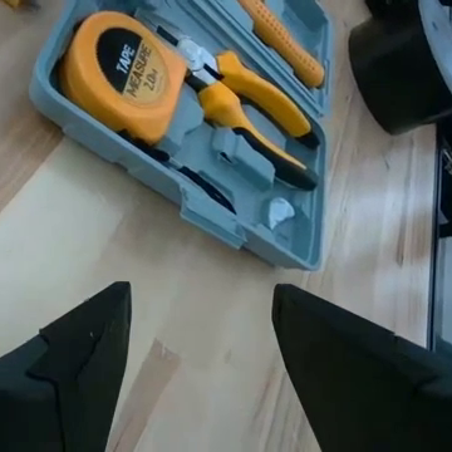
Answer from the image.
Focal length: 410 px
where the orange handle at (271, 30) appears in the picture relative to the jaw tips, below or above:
above
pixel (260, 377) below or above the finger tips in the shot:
below
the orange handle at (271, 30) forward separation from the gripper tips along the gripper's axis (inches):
9.2
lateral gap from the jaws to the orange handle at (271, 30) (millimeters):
right by 62
